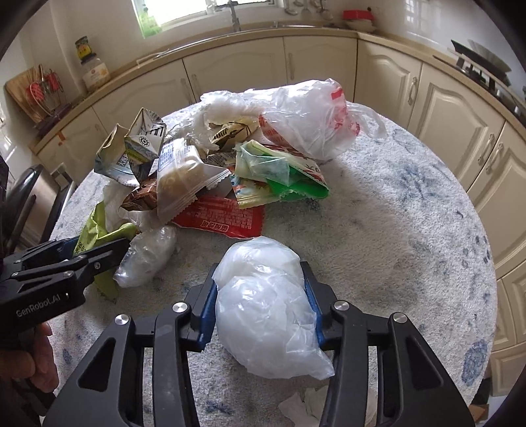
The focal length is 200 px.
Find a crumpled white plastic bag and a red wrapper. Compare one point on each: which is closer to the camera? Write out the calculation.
Crumpled white plastic bag: at (266, 302), depth ≈ 7.6 cm
Red wrapper: at (220, 220), depth ≈ 13.7 cm
Depths: 7.6 < 13.7
Answer: crumpled white plastic bag
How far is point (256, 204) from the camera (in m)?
0.129
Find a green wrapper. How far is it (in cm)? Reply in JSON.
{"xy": [279, 177], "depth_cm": 11.9}
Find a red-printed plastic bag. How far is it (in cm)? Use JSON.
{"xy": [309, 122], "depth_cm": 11.4}
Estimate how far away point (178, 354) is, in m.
0.051
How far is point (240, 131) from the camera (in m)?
0.167
